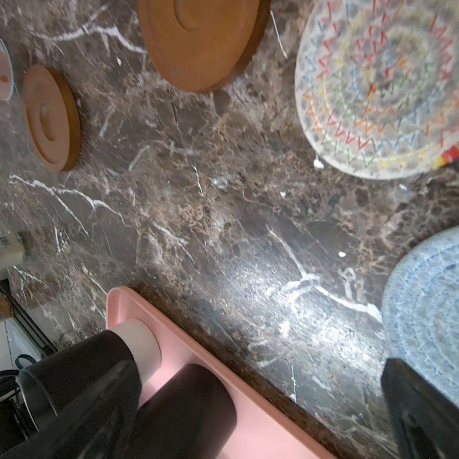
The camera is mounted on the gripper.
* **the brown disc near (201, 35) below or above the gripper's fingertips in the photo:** Above.
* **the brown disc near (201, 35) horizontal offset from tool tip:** Left by 3.8 cm.
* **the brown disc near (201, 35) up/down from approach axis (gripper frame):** Up by 11.8 cm.
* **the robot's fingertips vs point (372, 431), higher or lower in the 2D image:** Higher.
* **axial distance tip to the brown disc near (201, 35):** 15.0 cm.
